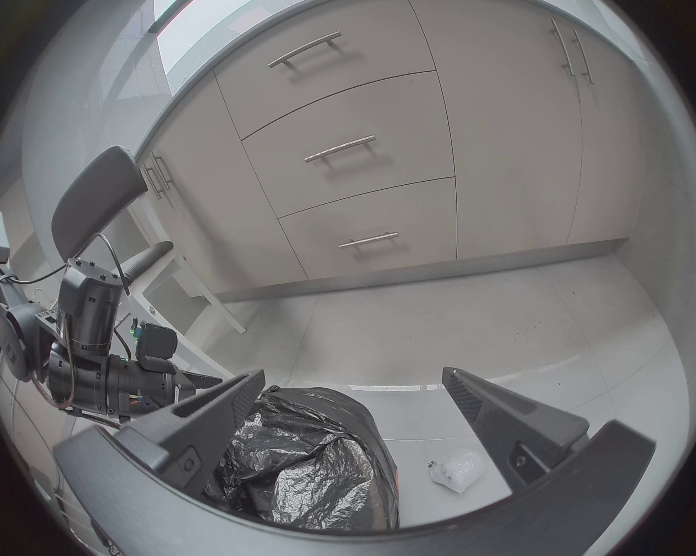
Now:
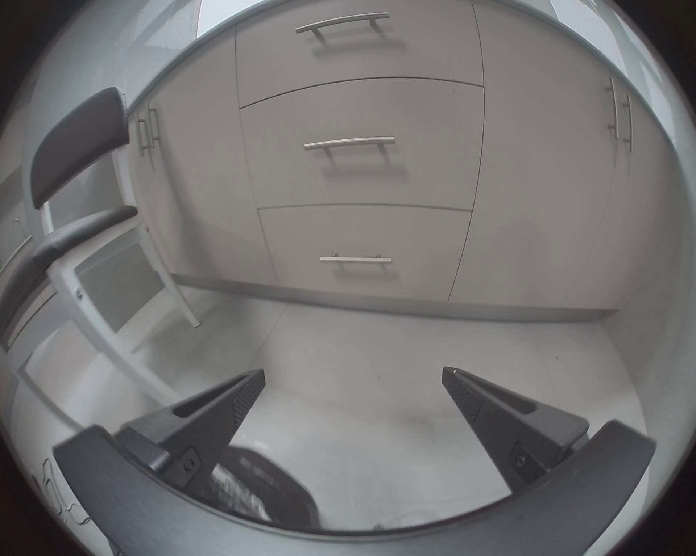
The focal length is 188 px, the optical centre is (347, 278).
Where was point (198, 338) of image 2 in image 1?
[248, 342]
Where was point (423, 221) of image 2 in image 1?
[416, 195]
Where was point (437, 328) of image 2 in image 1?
[455, 286]
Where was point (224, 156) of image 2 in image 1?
[238, 182]
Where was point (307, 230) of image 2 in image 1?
[323, 225]
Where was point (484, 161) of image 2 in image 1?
[453, 132]
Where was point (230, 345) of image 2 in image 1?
[277, 340]
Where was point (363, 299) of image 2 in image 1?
[384, 276]
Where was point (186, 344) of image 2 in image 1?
[238, 350]
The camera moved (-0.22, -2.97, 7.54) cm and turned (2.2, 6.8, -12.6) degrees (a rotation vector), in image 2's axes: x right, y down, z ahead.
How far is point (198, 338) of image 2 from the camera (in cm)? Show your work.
Same point in image 1: (248, 342)
Lens distortion: too large to triangulate
Depth by eye ≈ 50.0 cm
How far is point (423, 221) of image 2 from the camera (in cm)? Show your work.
Same point in image 1: (416, 195)
Lens distortion: too large to triangulate
Depth by eye ≈ 33.8 cm
